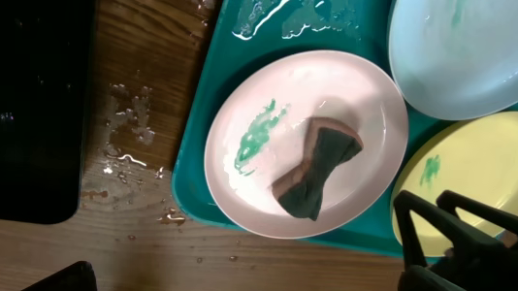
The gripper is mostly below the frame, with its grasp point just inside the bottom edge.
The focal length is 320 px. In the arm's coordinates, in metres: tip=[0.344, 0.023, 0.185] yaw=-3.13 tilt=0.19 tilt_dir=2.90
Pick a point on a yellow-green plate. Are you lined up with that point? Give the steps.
Yellow-green plate: pixel (487, 158)
Going straight down, the gripper lands at: (206, 99)
Error right in the image ≈ 0.302 m
Error up in the image ≈ -0.077 m
Image right, in the arm's axes = (cos(yaw), sin(yaw)) = (cos(-3.13), sin(-3.13)) = (-1.000, -0.012)
Image up, in the arm's axes = (-sin(yaw), cos(yaw)) = (0.012, -1.000)
Move = error right * image right + error up * image up = 0.302 * (-1.000, -0.012) + (-0.077) * (0.012, -1.000) = (-0.303, 0.073) m
New position = tip + move = (0.344, 0.023) + (-0.303, 0.073) = (0.041, 0.096) m
Distance to move = sqrt((-0.303)^2 + 0.073^2) = 0.312 m
Lined up (within 0.02 m)? 0.312 >= 0.02, so no
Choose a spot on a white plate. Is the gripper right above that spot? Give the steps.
White plate: pixel (326, 83)
Going straight down, the gripper lands at: (206, 99)
Error right in the image ≈ 0.102 m
Error up in the image ≈ 0.011 m
Image right, in the arm's axes = (cos(yaw), sin(yaw)) = (cos(-3.13), sin(-3.13)) = (-1.000, -0.012)
Image up, in the arm's axes = (-sin(yaw), cos(yaw)) = (0.012, -1.000)
Move = error right * image right + error up * image up = 0.102 * (-1.000, -0.012) + 0.011 * (0.012, -1.000) = (-0.102, -0.012) m
New position = tip + move = (0.344, 0.023) + (-0.102, -0.012) = (0.242, 0.011) m
Distance to move = sqrt((-0.102)^2 + (-0.012)^2) = 0.103 m
Lined up (within 0.02 m)? 0.103 >= 0.02, so no
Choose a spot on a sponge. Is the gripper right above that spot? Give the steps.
Sponge: pixel (332, 145)
Going straight down, the gripper lands at: (206, 99)
Error right in the image ≈ 0.104 m
Error up in the image ≈ -0.037 m
Image right, in the arm's axes = (cos(yaw), sin(yaw)) = (cos(-3.13), sin(-3.13)) = (-1.000, -0.012)
Image up, in the arm's axes = (-sin(yaw), cos(yaw)) = (0.012, -1.000)
Move = error right * image right + error up * image up = 0.104 * (-1.000, -0.012) + (-0.037) * (0.012, -1.000) = (-0.104, 0.036) m
New position = tip + move = (0.344, 0.023) + (-0.104, 0.036) = (0.240, 0.059) m
Distance to move = sqrt((-0.104)^2 + 0.036^2) = 0.110 m
Lined up (within 0.02 m)? 0.110 >= 0.02, so no
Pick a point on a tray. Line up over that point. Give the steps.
Tray: pixel (347, 26)
Going straight down, the gripper lands at: (206, 99)
Error right in the image ≈ 0.114 m
Error up in the image ≈ 0.056 m
Image right, in the arm's axes = (cos(yaw), sin(yaw)) = (cos(-3.13), sin(-3.13)) = (-1.000, -0.012)
Image up, in the arm's axes = (-sin(yaw), cos(yaw)) = (0.012, -1.000)
Move = error right * image right + error up * image up = 0.114 * (-1.000, -0.012) + 0.056 * (0.012, -1.000) = (-0.113, -0.057) m
New position = tip + move = (0.344, 0.023) + (-0.113, -0.057) = (0.231, -0.034) m
Distance to move = sqrt((-0.113)^2 + (-0.057)^2) = 0.127 m
Lined up to begin with (within 0.02 m)? 0.127 >= 0.02, so no
